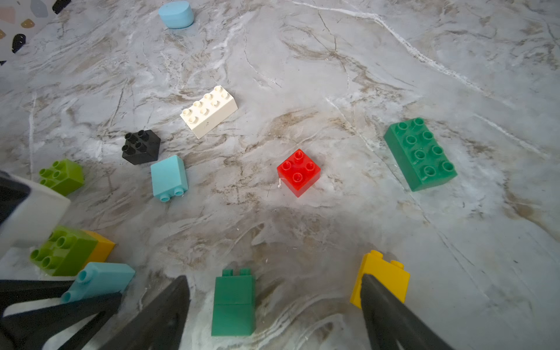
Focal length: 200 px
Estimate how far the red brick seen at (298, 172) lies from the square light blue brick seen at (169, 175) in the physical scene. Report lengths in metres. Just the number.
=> 0.140
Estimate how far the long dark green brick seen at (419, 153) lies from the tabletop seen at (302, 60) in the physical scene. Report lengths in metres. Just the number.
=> 0.195
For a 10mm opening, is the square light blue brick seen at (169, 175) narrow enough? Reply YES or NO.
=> NO
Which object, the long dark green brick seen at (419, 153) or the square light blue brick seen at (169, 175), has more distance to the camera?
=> square light blue brick
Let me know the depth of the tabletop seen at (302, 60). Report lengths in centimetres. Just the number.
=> 28.5
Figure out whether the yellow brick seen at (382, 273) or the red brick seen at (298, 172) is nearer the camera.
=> yellow brick
